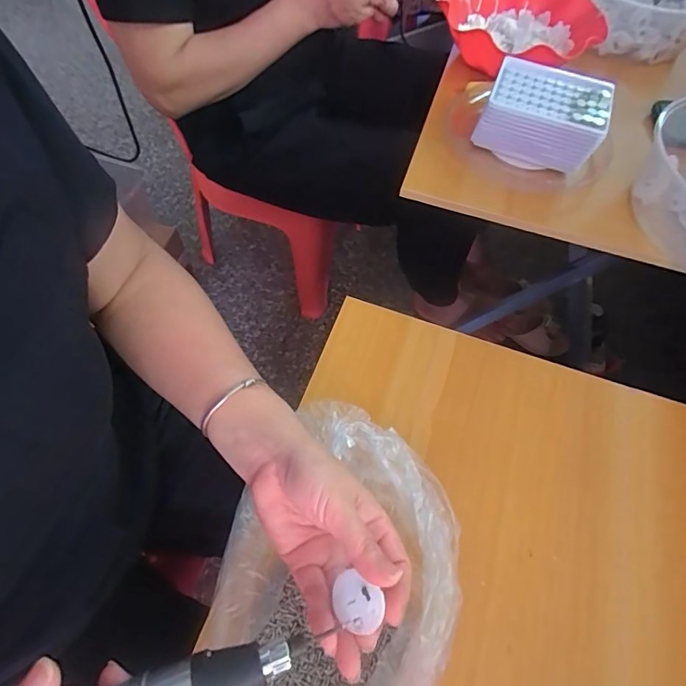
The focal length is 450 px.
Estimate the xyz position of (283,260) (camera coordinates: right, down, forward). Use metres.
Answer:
(-0.158, -0.216, 1.173)

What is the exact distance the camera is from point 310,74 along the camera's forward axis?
2.536ft

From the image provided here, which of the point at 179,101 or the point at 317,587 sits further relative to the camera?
the point at 179,101

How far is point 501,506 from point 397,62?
0.739m

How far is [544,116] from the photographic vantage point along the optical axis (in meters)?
0.494

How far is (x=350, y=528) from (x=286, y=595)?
4.13 inches

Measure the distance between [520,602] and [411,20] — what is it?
1.509 metres

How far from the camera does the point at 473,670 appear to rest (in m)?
0.327

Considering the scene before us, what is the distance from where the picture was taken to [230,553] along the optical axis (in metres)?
0.321

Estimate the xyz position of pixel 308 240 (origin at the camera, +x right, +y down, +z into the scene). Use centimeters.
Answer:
(-7.7, -23.1, 100.1)

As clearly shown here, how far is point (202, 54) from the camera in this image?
2.138ft

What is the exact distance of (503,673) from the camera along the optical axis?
0.325 metres

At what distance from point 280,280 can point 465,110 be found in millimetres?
653

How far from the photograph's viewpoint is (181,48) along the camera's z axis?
65.0 cm

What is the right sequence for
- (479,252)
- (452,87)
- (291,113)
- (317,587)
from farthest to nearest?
(479,252), (291,113), (452,87), (317,587)

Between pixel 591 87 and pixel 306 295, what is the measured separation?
26.62 inches

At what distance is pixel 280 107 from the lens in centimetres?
72.1

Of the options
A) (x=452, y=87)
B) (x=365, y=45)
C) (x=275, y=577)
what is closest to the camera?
(x=275, y=577)

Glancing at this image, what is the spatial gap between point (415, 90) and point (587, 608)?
0.705m

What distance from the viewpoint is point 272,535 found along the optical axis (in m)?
0.287

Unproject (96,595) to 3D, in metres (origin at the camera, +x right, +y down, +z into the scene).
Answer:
(-0.175, 0.179, 0.316)

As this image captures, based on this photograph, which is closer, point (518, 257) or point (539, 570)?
point (539, 570)

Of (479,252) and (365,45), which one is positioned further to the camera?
(479,252)
